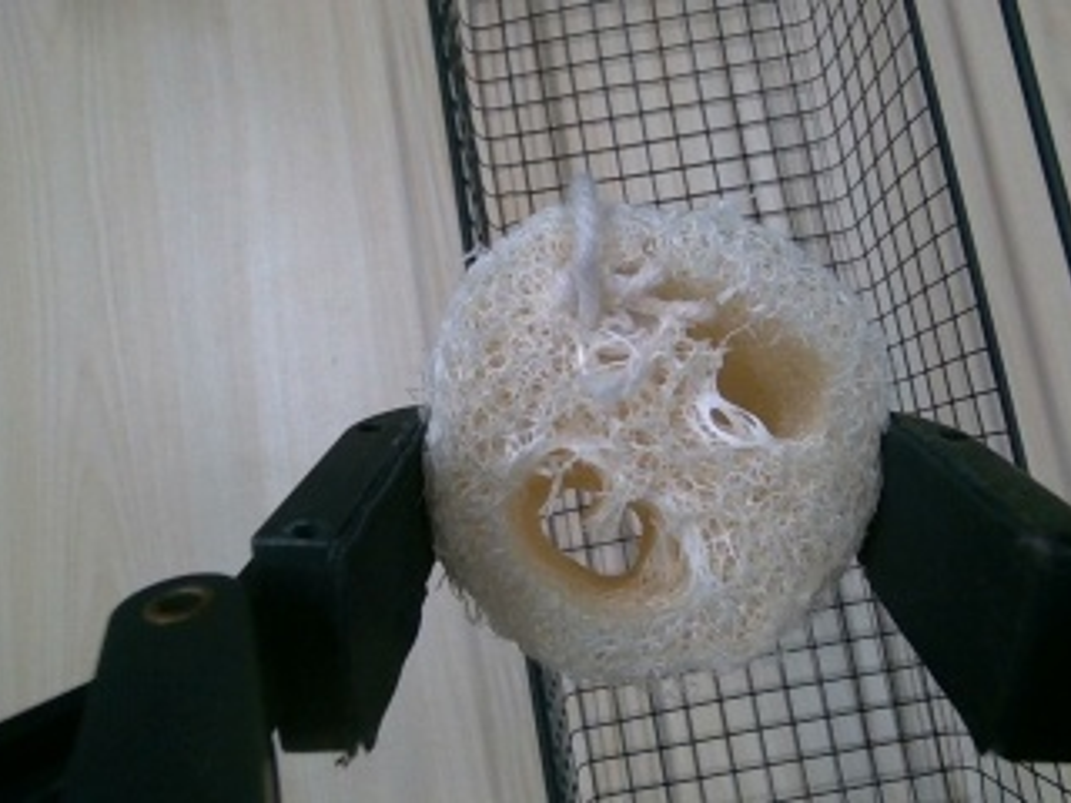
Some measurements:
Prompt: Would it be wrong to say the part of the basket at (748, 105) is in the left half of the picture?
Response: Yes.

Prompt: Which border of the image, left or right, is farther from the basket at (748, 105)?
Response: Left.

